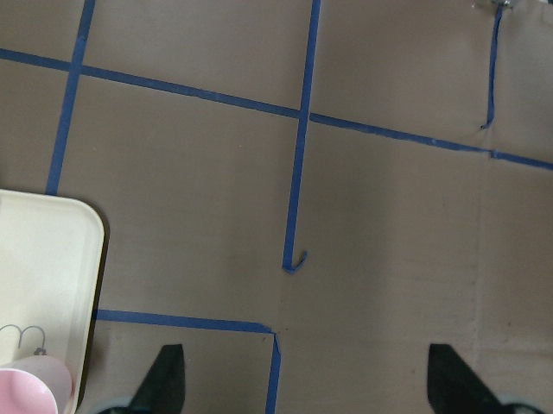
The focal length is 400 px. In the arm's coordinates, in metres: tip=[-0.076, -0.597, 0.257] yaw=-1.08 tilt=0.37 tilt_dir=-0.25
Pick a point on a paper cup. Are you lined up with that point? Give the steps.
Paper cup: pixel (45, 381)
Spot straight below the gripper: (229, 304)
Gap right in the picture ≈ -0.149 m
Gap up in the picture ≈ -0.048 m
Picture right, in the arm's axes = (cos(yaw), sin(yaw)) = (cos(-1.08), sin(-1.08)) = (0.471, -0.882)
Picture up, in the arm's axes = (-sin(yaw), cos(yaw)) = (0.882, 0.471)
Move = gap right × picture right + gap up × picture up = -0.149 × (0.471, -0.882) + (-0.048) × (0.882, 0.471) = (-0.113, 0.109) m
Goal = tip + move = (-0.076, -0.597) + (-0.113, 0.109) = (-0.189, -0.488) m
Length of the move = √((-0.113)² + 0.109²) = 0.157 m
Lined up (within 0.02 m)? 0.157 ≥ 0.02, so no
